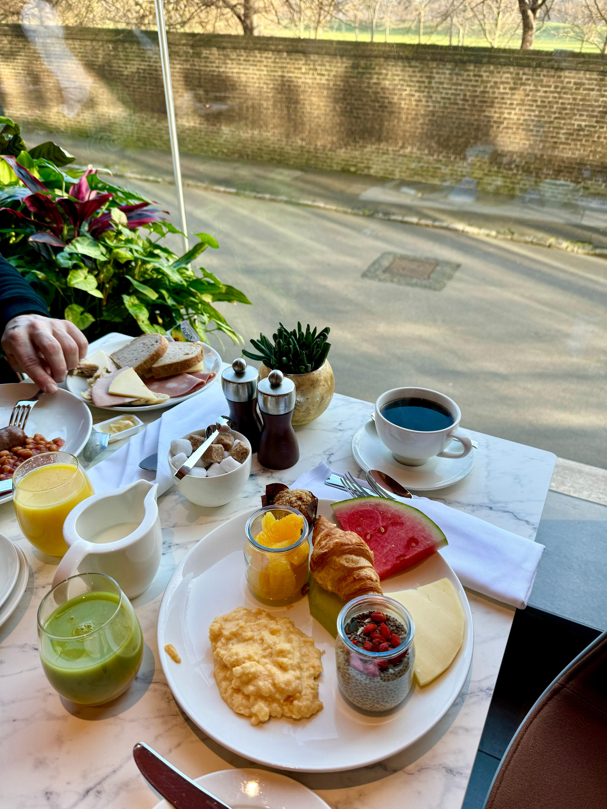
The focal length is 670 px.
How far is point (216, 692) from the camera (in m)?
0.564
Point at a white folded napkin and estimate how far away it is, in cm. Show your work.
Position in the image: (465, 545)
Endpoints: (310, 470), (533, 579)
Apparent size = sqrt((533 - 310)^2 + (579 - 470)^2) = 248 px
True size: about 25.4 cm
Depth = focal length * true size / apparent size = 670 * 25.4 / 248 = 68.6 cm
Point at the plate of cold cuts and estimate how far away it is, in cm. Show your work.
Position in the image: (143, 373)
Endpoints: (65, 381), (219, 365)
Apparent size = sqrt((219 - 65)^2 + (381 - 365)^2) = 155 px
True size: about 22.1 cm
Depth = focal length * true size / apparent size = 670 * 22.1 / 155 = 95.5 cm
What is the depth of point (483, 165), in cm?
134.4
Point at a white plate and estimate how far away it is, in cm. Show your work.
Position in the image: (337, 718)
Endpoints: (160, 606), (430, 727)
Apparent size = sqrt((430 - 160)^2 + (727 - 606)^2) = 296 px
True size: about 24.4 cm
Depth = focal length * true size / apparent size = 670 * 24.4 / 296 = 55.2 cm
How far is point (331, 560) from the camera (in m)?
0.616
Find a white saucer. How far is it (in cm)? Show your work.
Position in the image: (409, 474)
Endpoints: (352, 448), (465, 476)
Apparent size = sqrt((465 - 352)^2 + (476 - 448)^2) = 116 px
True size: about 14.1 cm
Depth = focal length * true size / apparent size = 670 * 14.1 / 116 = 81.4 cm
